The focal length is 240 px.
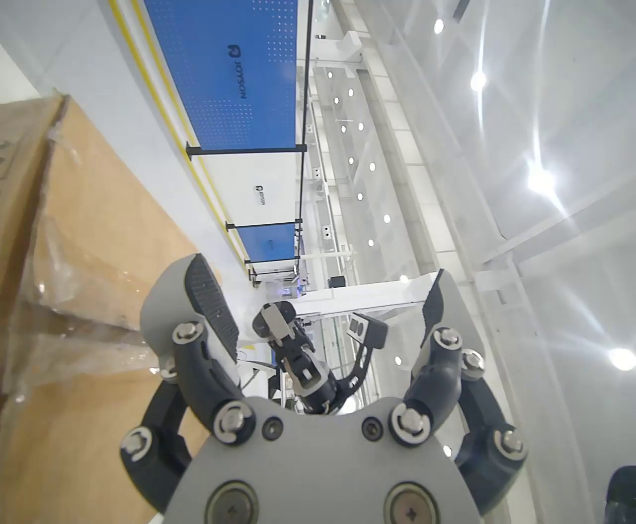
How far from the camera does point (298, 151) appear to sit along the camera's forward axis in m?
2.397

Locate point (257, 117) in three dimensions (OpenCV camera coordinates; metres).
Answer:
(-0.583, -1.262, 2.025)

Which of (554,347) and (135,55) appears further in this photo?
(554,347)

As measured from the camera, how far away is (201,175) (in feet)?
8.413

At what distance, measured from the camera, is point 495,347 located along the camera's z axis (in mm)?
4927

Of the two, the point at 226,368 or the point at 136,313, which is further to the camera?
the point at 136,313

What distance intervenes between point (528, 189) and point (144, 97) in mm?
5223

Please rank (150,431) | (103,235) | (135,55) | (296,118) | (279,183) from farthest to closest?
(279,183)
(296,118)
(135,55)
(103,235)
(150,431)

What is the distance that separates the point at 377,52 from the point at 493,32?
454.7 cm

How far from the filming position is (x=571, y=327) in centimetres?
345.8

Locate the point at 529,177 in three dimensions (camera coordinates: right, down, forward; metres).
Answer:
(3.420, -1.412, 3.786)

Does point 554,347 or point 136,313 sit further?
point 554,347

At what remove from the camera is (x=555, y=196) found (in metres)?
3.437

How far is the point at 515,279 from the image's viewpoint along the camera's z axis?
14.271ft

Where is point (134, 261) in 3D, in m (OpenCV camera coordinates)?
(-0.139, 0.000, 0.168)

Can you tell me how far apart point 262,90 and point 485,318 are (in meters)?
5.842

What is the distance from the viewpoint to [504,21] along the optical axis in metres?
3.412

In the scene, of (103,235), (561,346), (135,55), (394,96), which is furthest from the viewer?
(394,96)

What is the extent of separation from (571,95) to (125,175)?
4998 millimetres

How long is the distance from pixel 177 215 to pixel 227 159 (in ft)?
2.628

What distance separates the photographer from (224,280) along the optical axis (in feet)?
11.105

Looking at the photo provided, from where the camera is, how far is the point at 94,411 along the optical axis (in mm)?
118

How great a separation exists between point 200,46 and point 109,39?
0.563 metres
